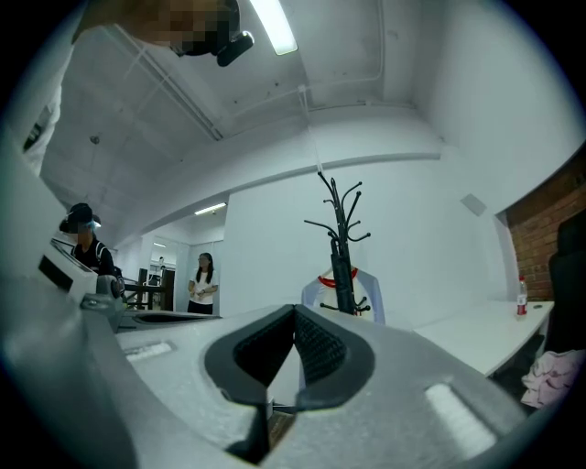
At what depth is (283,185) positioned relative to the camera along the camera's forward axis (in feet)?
4.371

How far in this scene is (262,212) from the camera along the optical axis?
4.258 ft

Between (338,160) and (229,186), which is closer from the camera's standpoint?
(338,160)

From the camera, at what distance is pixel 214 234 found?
403.4 centimetres

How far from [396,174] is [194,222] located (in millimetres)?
5482

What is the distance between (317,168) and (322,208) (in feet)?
1.443

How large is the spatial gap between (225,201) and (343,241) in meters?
1.597

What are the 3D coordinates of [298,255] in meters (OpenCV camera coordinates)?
(0.029, 0.168, 1.059)

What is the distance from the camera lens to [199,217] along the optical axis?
4103 millimetres

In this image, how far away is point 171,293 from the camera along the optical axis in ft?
10.964

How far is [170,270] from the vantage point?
364.1 centimetres

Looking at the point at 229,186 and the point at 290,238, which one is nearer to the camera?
the point at 290,238

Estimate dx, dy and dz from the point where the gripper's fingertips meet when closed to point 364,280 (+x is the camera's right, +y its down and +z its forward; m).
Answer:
(0.403, 0.213, 0.597)

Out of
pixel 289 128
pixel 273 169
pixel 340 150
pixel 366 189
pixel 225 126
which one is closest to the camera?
pixel 366 189

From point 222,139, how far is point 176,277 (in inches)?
170.77

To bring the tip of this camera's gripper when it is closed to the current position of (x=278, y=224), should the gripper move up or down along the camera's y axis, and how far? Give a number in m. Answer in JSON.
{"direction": "up", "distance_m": 0.127}

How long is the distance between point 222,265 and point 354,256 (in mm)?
1188

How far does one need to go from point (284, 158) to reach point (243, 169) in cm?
54.5

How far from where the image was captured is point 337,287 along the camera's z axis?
0.574 metres

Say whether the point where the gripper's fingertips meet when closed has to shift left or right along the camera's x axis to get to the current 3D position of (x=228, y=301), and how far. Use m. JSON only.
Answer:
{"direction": "left", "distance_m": 0.584}

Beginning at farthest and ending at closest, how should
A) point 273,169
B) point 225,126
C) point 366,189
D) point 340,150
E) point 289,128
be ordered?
point 225,126 → point 289,128 → point 273,169 → point 340,150 → point 366,189

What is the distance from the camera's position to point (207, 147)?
2170 mm

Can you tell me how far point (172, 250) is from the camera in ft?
12.465

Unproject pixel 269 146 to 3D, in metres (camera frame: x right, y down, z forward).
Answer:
(-0.310, -1.101, 1.560)

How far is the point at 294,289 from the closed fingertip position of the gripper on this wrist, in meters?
0.947

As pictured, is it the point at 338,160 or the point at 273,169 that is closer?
the point at 338,160

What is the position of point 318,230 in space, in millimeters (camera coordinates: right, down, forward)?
(189, -24, 1078)
